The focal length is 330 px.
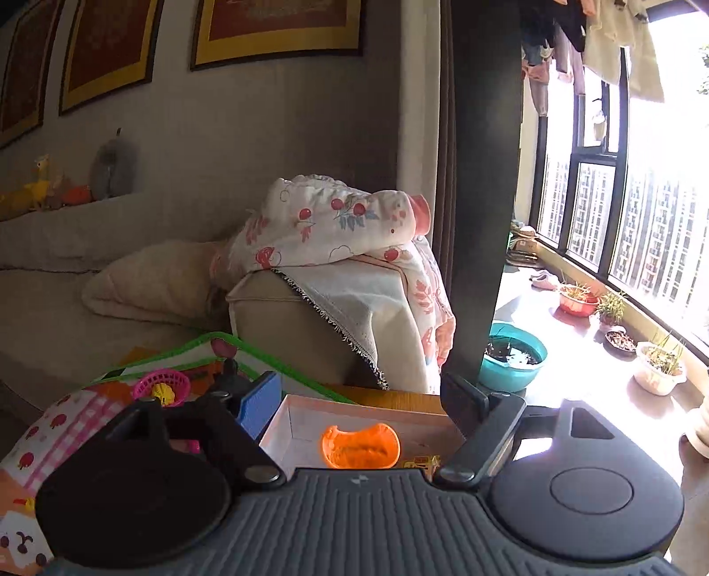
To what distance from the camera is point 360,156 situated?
1.143 m

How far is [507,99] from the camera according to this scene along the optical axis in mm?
775

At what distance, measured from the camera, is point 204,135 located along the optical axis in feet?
3.624

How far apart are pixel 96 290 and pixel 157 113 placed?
2.917 feet

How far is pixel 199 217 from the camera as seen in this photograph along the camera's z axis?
99.8 cm

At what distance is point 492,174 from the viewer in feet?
2.804

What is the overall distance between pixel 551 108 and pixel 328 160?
2.873 meters

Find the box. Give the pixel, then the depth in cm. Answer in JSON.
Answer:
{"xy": [306, 412], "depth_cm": 32.3}

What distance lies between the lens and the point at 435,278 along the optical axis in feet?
2.202

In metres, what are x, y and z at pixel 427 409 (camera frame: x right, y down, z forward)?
(0.090, 0.148, 0.417)

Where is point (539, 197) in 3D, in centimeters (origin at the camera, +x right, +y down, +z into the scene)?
(194.9, -109.0, 308.4)

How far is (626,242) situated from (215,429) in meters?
2.751

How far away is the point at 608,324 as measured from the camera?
5.562 feet

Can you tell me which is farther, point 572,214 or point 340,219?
point 572,214

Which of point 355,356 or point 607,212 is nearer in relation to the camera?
point 355,356

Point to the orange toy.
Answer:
(361, 445)

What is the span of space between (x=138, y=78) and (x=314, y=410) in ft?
5.204

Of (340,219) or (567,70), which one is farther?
(567,70)

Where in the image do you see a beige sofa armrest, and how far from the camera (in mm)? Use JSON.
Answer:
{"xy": [288, 319], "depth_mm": 435}

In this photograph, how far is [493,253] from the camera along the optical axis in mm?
962

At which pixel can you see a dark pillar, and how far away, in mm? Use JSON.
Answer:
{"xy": [483, 177], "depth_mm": 849}

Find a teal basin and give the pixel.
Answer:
(514,355)

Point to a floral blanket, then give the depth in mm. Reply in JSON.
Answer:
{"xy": [337, 222], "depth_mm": 488}
